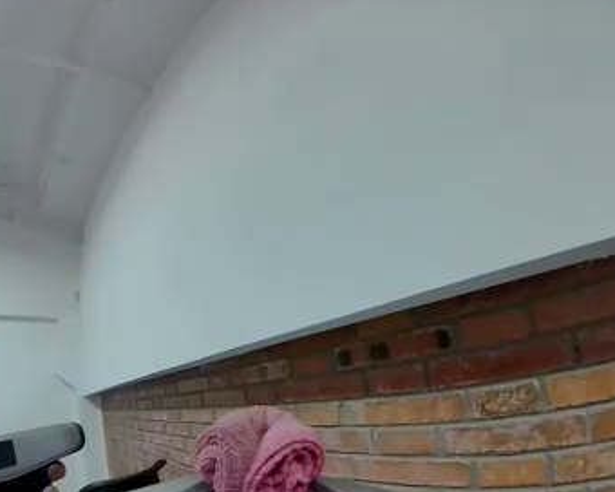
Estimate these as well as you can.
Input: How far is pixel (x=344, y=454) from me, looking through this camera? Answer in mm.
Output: 458
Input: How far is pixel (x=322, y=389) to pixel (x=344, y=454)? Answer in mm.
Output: 149
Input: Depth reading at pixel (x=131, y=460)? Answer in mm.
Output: 1082
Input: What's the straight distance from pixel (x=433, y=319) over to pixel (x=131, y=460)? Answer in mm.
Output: 1805
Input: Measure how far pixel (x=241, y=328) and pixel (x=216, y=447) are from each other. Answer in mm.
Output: 478
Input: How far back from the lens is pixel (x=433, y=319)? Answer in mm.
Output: 462
